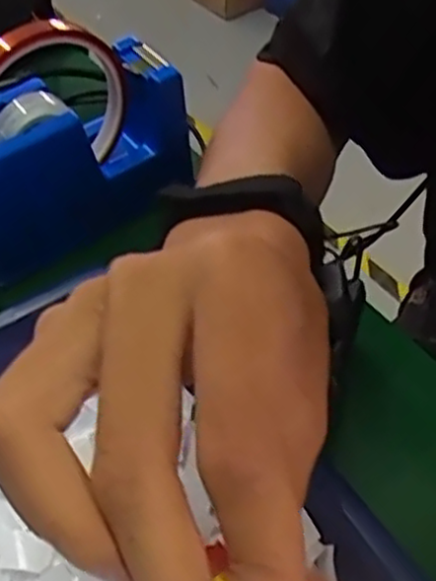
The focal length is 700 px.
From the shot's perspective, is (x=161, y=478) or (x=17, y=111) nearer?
(x=161, y=478)

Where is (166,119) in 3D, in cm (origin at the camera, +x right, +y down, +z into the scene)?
(-2.8, -8.9, 37.2)

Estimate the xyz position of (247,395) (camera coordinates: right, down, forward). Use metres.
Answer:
(0.006, 0.021, 0.143)

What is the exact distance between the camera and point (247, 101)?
381 mm

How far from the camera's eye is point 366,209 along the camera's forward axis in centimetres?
58.7

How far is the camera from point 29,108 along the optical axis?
0.332m

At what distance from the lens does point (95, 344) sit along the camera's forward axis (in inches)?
6.40

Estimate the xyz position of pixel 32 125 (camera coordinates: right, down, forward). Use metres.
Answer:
(-0.088, -0.078, 0.330)

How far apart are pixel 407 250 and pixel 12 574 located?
454 millimetres

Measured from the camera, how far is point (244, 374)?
145 mm

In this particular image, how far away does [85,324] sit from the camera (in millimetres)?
166

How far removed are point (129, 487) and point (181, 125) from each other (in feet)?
0.894

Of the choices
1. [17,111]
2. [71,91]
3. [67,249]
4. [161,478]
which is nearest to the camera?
[161,478]

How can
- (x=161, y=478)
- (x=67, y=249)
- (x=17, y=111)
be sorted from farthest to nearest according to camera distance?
(x=67, y=249), (x=17, y=111), (x=161, y=478)

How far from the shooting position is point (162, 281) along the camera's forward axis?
0.161 m

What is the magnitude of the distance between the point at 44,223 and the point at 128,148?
6.1cm

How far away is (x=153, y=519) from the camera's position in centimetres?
13.7

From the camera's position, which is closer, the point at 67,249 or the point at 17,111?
the point at 17,111

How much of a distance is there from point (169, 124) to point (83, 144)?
0.164 ft

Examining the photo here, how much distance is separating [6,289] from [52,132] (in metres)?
0.089

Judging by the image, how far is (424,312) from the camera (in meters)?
0.443

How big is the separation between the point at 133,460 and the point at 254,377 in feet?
0.098
